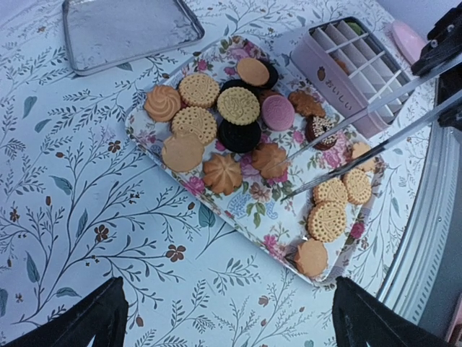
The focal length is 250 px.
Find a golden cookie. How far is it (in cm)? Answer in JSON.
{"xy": [238, 105], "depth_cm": 26.2}
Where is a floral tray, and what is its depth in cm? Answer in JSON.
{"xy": [273, 223], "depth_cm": 25.5}
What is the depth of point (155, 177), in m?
0.24
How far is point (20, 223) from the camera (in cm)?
18.8
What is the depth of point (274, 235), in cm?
25.2
